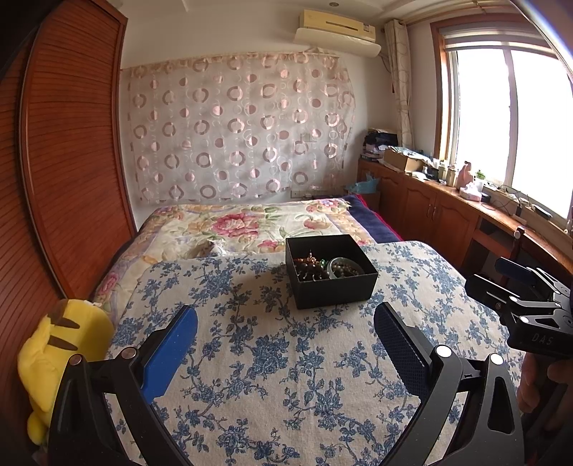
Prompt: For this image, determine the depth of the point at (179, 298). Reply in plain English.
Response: I'd say 1.1 ft.

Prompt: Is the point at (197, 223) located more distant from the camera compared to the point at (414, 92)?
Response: No

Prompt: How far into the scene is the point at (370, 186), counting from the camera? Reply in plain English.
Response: Estimated at 6.2 ft.

